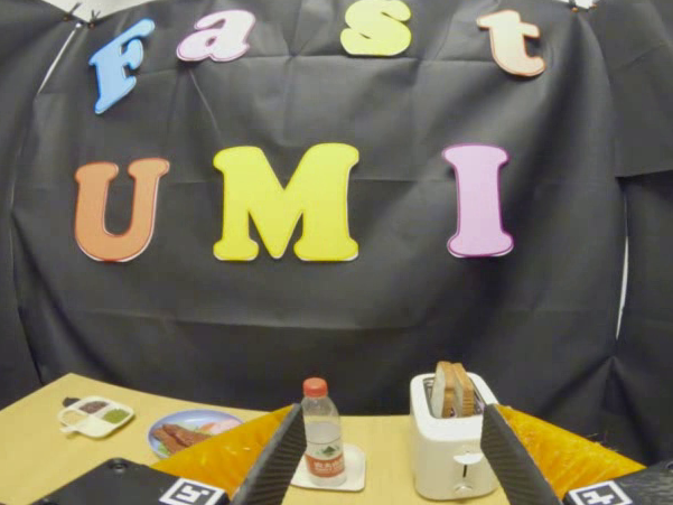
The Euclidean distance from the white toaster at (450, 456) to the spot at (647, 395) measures 683 mm.
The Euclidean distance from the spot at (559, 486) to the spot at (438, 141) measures 876 mm.
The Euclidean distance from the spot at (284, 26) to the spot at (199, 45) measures 257 mm.
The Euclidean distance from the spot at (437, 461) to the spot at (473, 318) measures 509 mm.
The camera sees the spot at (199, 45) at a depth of 827 mm.
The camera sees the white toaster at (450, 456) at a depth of 365 mm.
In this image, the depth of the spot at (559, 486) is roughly 64 mm.
